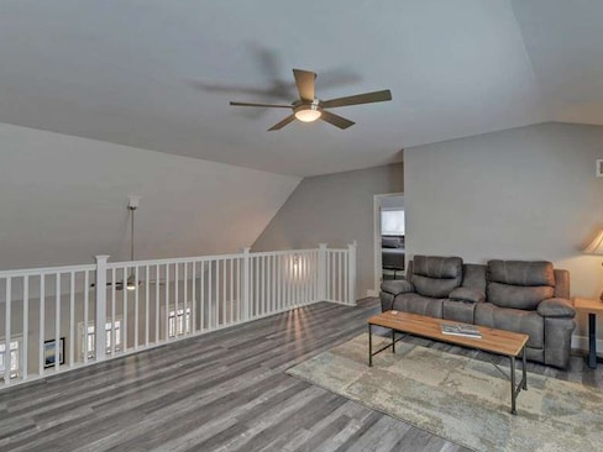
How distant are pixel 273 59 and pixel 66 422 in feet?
9.80

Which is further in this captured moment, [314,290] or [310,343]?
[314,290]

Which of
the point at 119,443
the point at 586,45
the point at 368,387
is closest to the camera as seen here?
the point at 119,443

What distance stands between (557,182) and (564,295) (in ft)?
4.38

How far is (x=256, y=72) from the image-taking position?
254 centimetres

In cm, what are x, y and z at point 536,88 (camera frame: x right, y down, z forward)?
(206, -122, 316)

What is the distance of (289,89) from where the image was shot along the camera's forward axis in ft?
9.35

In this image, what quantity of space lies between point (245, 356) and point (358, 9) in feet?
10.4

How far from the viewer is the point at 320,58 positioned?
2.42 metres

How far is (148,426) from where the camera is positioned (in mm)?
2128

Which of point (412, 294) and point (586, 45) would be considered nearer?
point (586, 45)

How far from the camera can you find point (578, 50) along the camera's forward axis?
2.40m

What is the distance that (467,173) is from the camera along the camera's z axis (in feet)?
15.8

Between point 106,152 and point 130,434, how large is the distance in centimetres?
334

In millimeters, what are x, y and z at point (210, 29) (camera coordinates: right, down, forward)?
(-571, -1218, 1976)

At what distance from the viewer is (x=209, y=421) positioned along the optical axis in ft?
7.31

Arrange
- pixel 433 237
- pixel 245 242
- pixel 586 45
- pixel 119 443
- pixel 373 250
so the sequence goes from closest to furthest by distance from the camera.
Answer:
pixel 119 443, pixel 586 45, pixel 433 237, pixel 373 250, pixel 245 242

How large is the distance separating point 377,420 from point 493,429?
0.76 metres

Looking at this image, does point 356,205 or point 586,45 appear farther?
point 356,205

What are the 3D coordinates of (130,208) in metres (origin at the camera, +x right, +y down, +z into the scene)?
(-2.77, -0.29, 4.95)

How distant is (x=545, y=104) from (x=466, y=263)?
2122mm

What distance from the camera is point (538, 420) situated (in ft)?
8.22

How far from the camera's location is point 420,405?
2.61 m
